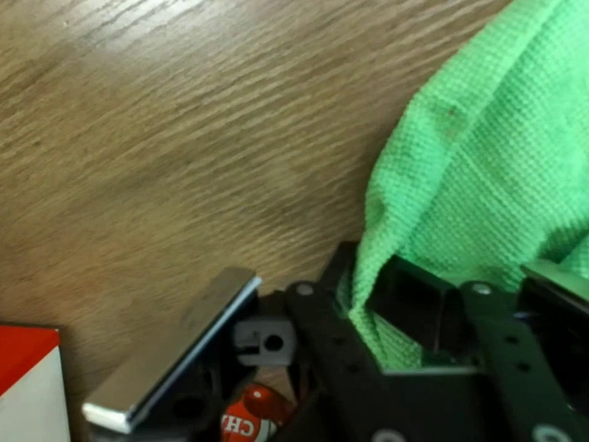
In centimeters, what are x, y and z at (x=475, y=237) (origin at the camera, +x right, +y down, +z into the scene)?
(6.2, 0.6, 15.5)

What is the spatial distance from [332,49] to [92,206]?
110mm

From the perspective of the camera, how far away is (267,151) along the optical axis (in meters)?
0.16

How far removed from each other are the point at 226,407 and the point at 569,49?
0.14 metres

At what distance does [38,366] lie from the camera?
0.599 ft

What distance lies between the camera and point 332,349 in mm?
95

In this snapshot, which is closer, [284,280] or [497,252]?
[497,252]

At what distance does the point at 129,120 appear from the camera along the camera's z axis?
0.544ft

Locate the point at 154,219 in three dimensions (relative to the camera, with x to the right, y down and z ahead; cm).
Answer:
(-5.5, -0.1, 17.8)

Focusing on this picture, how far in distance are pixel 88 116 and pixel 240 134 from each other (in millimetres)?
58

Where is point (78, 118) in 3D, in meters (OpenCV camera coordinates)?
(-0.081, -0.039, 0.168)

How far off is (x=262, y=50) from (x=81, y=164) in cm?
8.2

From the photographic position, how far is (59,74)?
0.16 m

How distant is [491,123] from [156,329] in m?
0.15

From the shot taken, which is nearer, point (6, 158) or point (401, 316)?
point (401, 316)

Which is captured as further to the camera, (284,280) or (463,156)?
(284,280)

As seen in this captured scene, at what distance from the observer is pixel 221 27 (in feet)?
0.50

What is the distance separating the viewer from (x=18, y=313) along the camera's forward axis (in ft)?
0.65

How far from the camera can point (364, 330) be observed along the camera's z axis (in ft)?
0.33

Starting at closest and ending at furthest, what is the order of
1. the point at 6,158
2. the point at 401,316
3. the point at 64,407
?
the point at 401,316
the point at 6,158
the point at 64,407

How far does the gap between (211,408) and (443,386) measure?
46 millimetres

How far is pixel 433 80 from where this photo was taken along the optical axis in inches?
5.68

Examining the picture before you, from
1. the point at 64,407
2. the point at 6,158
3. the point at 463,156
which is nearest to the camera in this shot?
the point at 463,156
